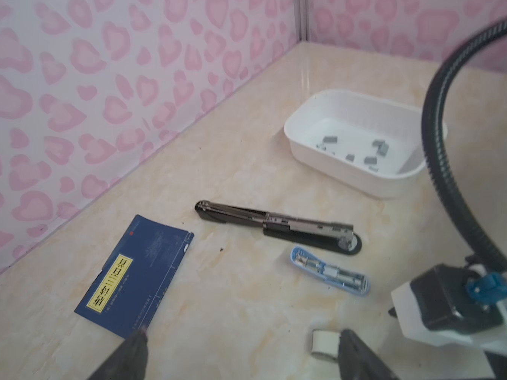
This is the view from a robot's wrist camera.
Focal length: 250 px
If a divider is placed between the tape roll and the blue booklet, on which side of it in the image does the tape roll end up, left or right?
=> right
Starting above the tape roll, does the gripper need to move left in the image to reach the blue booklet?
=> yes
